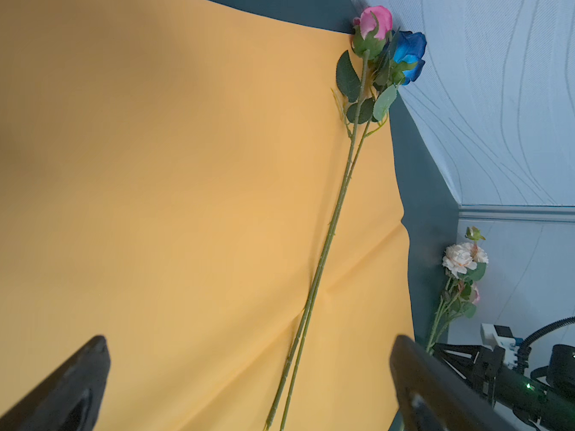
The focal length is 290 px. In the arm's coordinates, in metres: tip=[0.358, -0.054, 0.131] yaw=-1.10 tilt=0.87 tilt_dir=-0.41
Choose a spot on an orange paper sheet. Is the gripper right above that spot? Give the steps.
Orange paper sheet: pixel (95, 138)
Going straight down, the gripper lands at: (120, 285)
Error right in the image ≈ -0.017 m
Error up in the image ≈ 0.086 m
Image right, in the arm's axes = (cos(yaw), sin(yaw)) = (cos(-1.10), sin(-1.10)) = (0.454, -0.891)
Image up, in the arm's axes = (-sin(yaw), cos(yaw)) = (0.891, 0.454)
Move = error right × image right + error up × image up = -0.017 × (0.454, -0.891) + 0.086 × (0.891, 0.454) = (0.069, 0.054) m
Goal = tip + move = (0.358, -0.054) + (0.069, 0.054) = (0.427, 0.000) m
Distance to move = √(0.069² + 0.054²) = 0.088 m
Lined up (within 0.02 m)? 0.088 ≥ 0.02, so no
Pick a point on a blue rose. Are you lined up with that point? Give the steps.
Blue rose: pixel (408, 63)
Going straight down, the gripper lands at: (120, 285)
Error right in the image ≈ 0.337 m
Error up in the image ≈ 0.220 m
Image right, in the arm's axes = (cos(yaw), sin(yaw)) = (cos(-1.10), sin(-1.10)) = (0.454, -0.891)
Image up, in the arm's axes = (-sin(yaw), cos(yaw)) = (0.891, 0.454)
Move = error right × image right + error up × image up = 0.337 × (0.454, -0.891) + 0.220 × (0.891, 0.454) = (0.349, -0.200) m
Goal = tip + move = (0.358, -0.054) + (0.349, -0.200) = (0.707, -0.254) m
Distance to move = √(0.349² + (-0.200)²) = 0.402 m
Lined up (within 0.02 m)? 0.402 ≥ 0.02, so no
